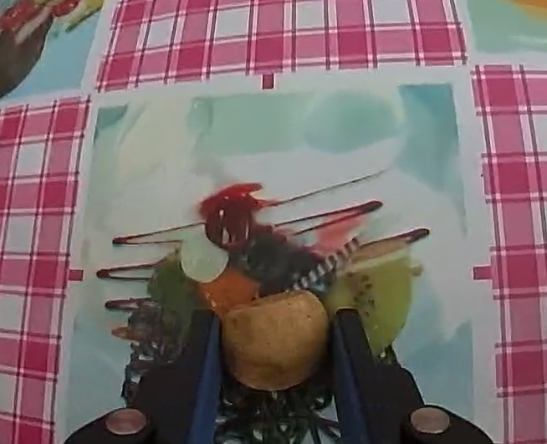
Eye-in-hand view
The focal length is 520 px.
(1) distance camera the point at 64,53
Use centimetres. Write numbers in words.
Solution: eighteen centimetres
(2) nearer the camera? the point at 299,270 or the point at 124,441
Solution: the point at 124,441
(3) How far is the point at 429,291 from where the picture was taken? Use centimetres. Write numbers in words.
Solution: thirteen centimetres
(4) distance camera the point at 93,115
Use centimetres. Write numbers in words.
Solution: sixteen centimetres
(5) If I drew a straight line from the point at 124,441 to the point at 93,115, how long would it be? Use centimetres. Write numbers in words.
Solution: twelve centimetres
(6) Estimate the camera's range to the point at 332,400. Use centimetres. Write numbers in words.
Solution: thirteen centimetres
